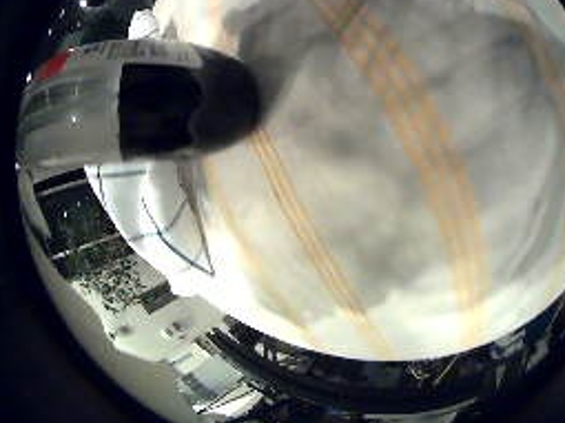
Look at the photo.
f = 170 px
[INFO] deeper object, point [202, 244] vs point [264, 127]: point [202, 244]
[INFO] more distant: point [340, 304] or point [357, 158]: point [340, 304]
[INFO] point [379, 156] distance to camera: 5 cm
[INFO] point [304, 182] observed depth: 7 cm
